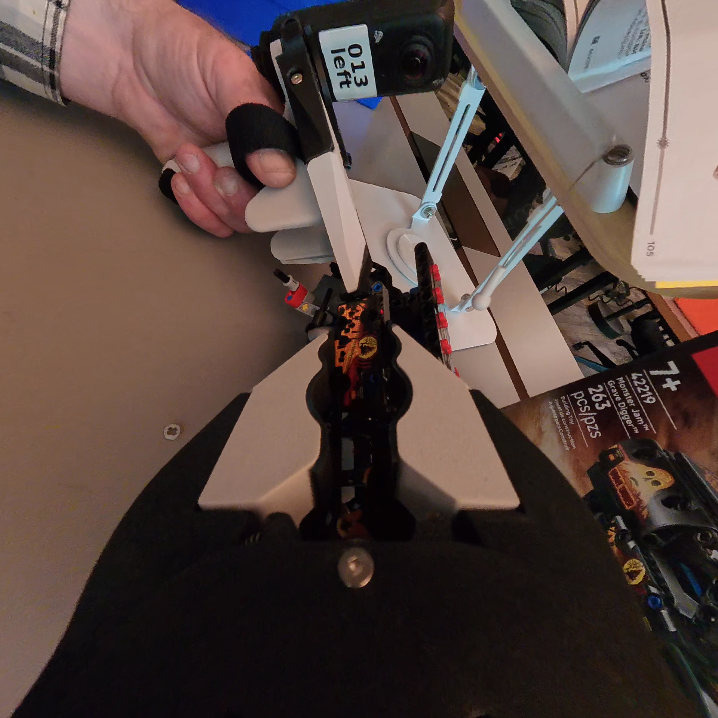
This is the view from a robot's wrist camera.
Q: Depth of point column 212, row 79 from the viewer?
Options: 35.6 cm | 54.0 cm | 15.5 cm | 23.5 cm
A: 15.5 cm
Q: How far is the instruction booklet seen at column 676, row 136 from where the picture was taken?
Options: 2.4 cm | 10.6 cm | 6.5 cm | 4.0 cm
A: 10.6 cm
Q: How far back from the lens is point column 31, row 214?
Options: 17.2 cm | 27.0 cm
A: 17.2 cm
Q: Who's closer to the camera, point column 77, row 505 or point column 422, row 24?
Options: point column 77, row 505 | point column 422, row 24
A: point column 77, row 505
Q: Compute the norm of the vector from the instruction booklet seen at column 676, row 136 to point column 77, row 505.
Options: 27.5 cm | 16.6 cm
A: 27.5 cm
